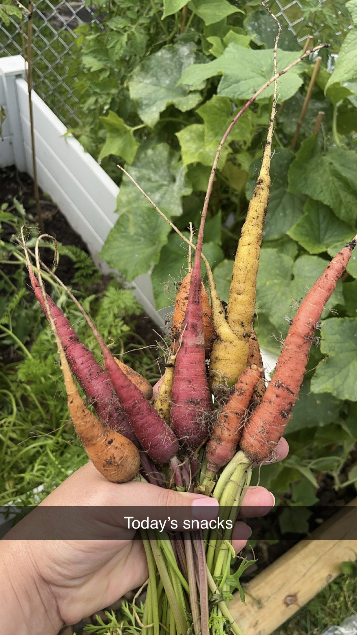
Query: What depth would a depth sensor at the camera report for the red carrot at [191, 366]?
Result: Approx. 369 mm.
Query: the camera and the tapered carrot root at [247, 267] more than 200 mm apart?
Result: Yes.
Query: Not the pixel distance, the real one: how far is the red carrot at [191, 366] from the tapered carrot root at [247, 267]?
Result: Approx. 70 mm.
